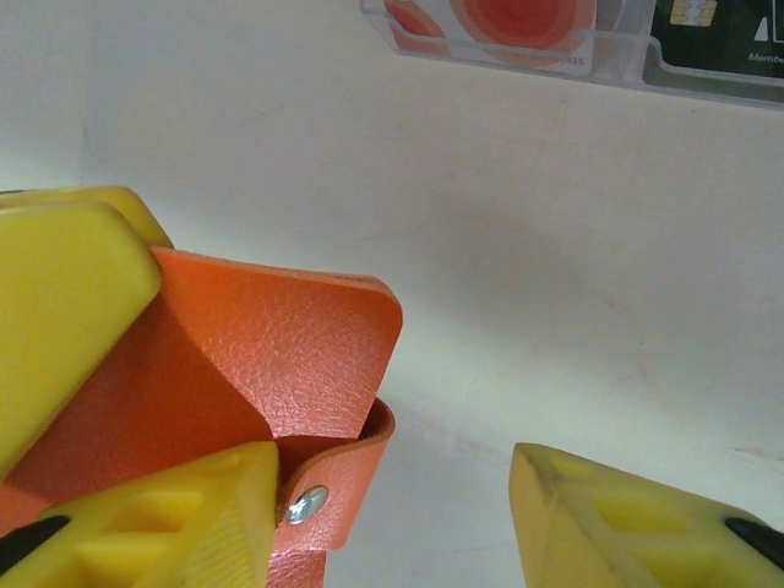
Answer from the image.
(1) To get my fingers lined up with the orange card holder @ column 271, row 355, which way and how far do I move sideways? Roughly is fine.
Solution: Left by 0.02 m
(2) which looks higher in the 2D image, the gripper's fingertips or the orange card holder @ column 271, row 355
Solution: The orange card holder @ column 271, row 355
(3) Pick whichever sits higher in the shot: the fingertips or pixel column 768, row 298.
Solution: Pixel column 768, row 298
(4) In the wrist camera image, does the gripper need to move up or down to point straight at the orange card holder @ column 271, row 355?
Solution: Up
